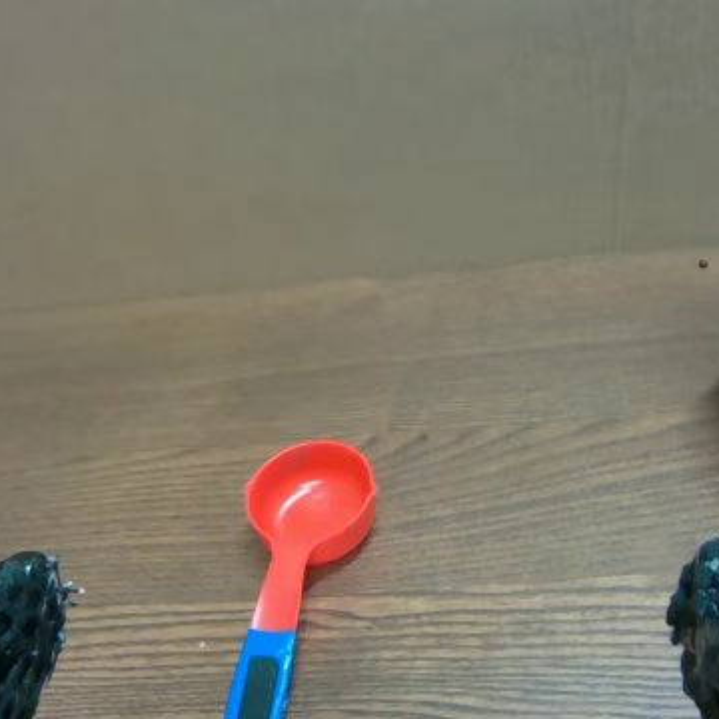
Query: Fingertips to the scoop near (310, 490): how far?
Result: 25.7 centimeters
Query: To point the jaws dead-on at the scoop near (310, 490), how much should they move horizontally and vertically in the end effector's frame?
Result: left: 3.6 centimeters and down: 14.3 centimeters
